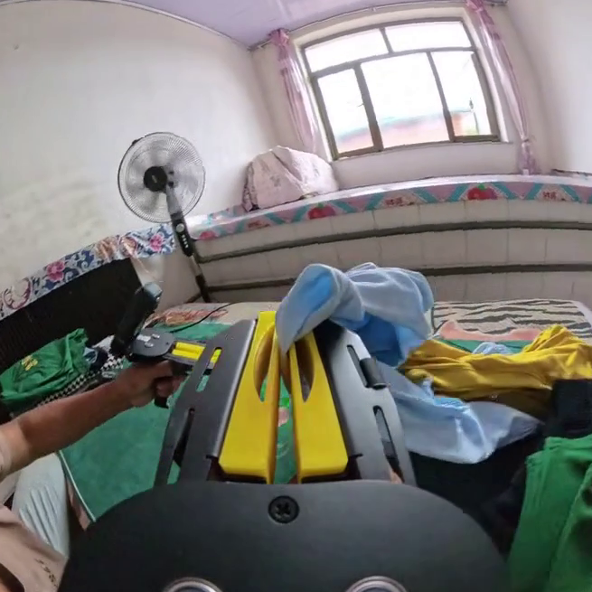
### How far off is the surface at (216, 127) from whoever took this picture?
2548 millimeters.

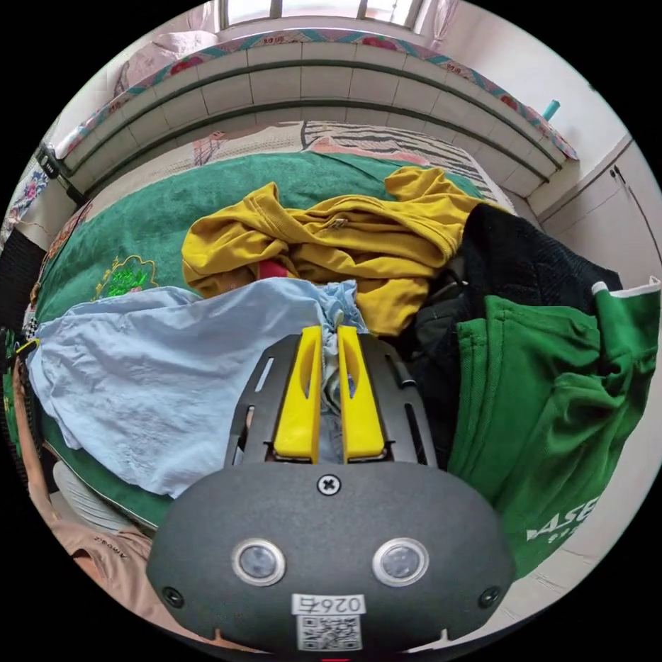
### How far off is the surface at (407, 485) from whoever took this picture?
42 millimeters.

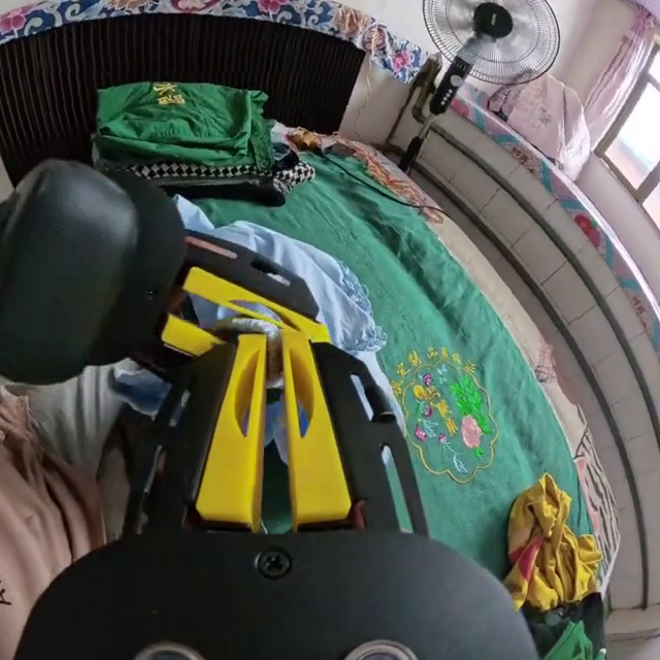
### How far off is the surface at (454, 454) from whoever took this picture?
622 millimeters.

